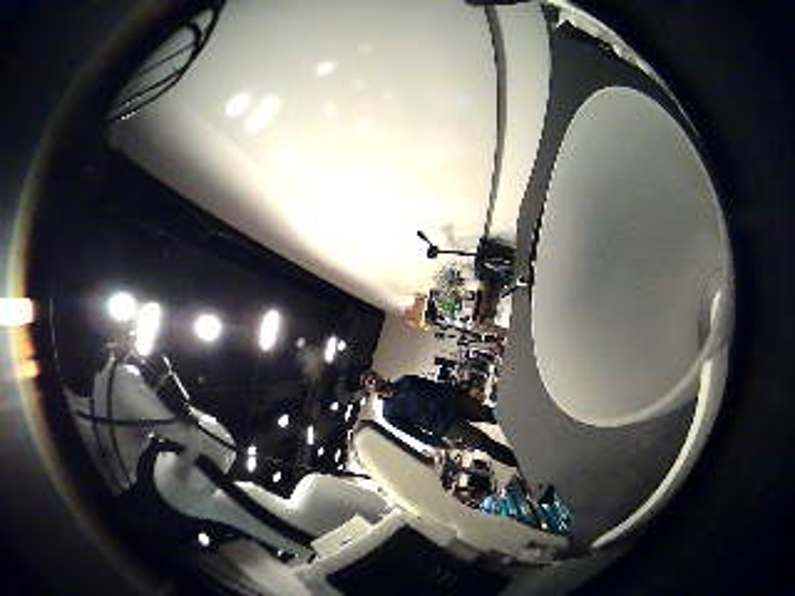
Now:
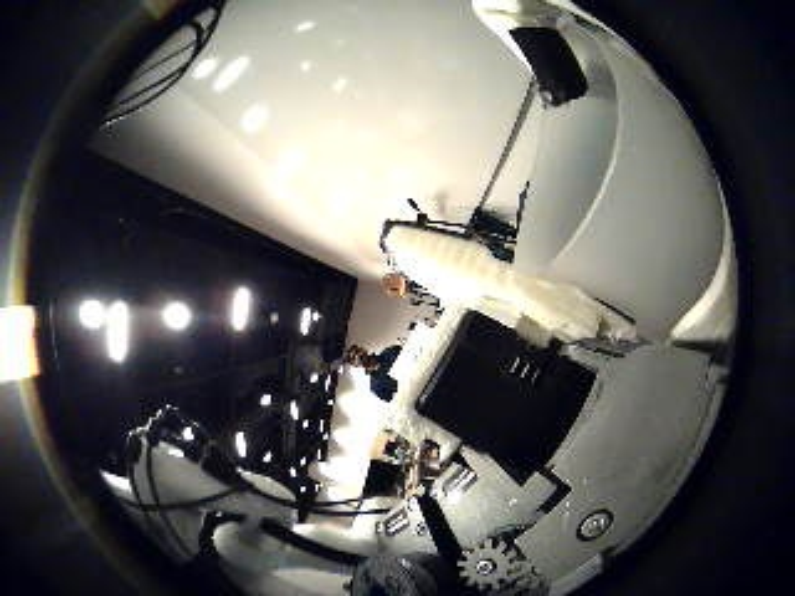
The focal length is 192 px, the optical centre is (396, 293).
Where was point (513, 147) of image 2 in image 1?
[499, 174]
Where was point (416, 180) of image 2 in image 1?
[421, 214]
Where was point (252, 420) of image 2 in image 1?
[267, 438]
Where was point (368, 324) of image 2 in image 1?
[393, 358]
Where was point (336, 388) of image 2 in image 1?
[357, 421]
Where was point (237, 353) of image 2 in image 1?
[261, 372]
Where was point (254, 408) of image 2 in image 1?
[271, 426]
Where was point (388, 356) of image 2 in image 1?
[403, 384]
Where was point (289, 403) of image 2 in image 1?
[307, 427]
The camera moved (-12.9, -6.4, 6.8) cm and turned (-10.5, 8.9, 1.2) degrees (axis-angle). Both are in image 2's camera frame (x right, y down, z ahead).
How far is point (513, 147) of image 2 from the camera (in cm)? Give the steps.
In image 1: (499, 174)
Lens distortion: too large to triangulate
Estimated depth ≈ 55.2 cm
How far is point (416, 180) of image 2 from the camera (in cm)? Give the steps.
In image 1: (421, 214)
Lens distortion: too large to triangulate
Estimated depth ≈ 93.9 cm
